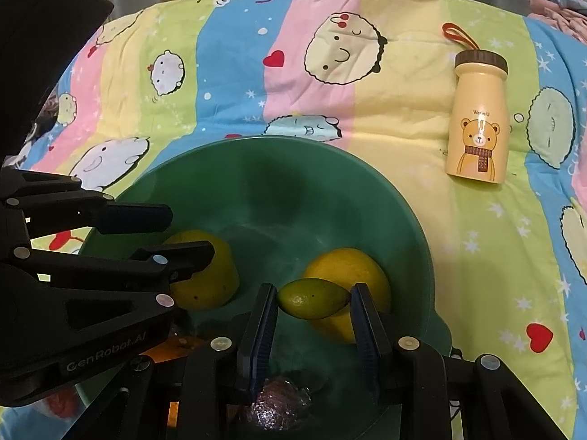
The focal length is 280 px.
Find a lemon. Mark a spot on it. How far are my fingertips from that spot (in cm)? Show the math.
Where the fingertips would meet: pixel (315, 296), depth ≈ 12.9 cm
Lemon: pixel (309, 299), depth ≈ 11.1 cm
Forward = object depth - fingertip depth = 11.1 - 12.9 = -1.8 cm
Right of the fingertips ≈ -0.3 cm
Down from the fingertips ≈ -0.4 cm
Distance = √(forward² + right² + down²) = √((-1.8)² + (-0.3)² + (-0.4)²) = 1.9 cm
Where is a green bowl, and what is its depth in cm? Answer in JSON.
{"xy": [286, 201], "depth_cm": 21.1}
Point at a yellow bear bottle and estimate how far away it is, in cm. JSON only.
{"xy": [479, 132], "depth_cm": 22.4}
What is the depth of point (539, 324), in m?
0.16
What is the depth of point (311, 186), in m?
0.20
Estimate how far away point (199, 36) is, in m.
0.31
